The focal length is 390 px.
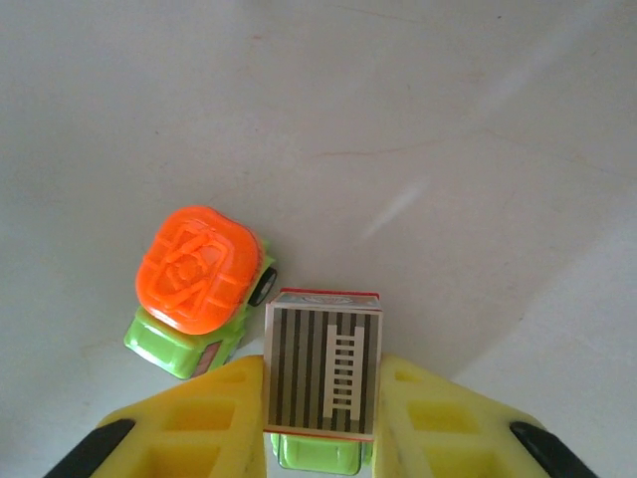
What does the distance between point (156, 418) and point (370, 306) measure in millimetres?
46

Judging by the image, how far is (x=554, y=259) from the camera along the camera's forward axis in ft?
0.38

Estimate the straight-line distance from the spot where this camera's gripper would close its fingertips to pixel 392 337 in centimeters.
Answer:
3.3

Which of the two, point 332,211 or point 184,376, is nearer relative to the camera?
point 184,376

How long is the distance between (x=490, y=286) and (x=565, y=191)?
0.117 feet

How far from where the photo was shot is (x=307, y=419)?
0.259 ft

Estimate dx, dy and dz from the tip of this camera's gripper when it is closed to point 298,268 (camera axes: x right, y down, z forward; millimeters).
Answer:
(-7, -24, 29)

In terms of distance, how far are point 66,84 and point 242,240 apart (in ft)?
0.32

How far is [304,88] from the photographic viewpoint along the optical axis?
125mm

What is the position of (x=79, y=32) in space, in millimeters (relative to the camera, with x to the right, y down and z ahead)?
(-83, -72, 135)

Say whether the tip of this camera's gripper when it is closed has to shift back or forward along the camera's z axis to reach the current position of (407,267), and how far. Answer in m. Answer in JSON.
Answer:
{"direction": "forward", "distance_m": 0.025}

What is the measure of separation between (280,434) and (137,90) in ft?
0.38

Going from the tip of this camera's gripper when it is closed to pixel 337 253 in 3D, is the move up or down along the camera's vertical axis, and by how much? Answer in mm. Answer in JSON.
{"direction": "up", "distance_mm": 29}

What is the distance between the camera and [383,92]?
122 millimetres

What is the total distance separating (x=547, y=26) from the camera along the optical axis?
117 millimetres

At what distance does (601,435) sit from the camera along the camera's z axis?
0.365ft

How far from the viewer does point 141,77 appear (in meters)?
0.13

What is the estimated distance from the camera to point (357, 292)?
114mm

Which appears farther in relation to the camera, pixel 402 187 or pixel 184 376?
pixel 402 187

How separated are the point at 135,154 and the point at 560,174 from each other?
0.13 meters

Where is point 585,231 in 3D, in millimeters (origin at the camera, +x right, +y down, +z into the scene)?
(79, -2, 114)

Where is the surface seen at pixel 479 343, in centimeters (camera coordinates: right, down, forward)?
(4.8, 3.1, 11.6)

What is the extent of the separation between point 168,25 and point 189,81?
0.84 inches

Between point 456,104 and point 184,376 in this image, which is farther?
point 456,104

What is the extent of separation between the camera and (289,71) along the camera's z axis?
126 millimetres
